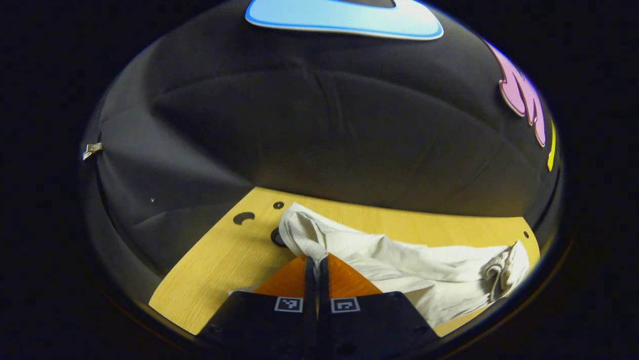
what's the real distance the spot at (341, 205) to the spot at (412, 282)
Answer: Around 22.8 cm.
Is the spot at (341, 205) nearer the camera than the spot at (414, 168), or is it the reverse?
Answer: Pretty sure it's the spot at (414, 168).
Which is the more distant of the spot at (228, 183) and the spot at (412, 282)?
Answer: The spot at (228, 183).
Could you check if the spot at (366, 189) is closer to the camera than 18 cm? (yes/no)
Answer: no
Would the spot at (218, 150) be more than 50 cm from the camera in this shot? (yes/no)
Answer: no
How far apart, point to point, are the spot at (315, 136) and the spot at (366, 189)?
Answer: I get 14.5 cm.
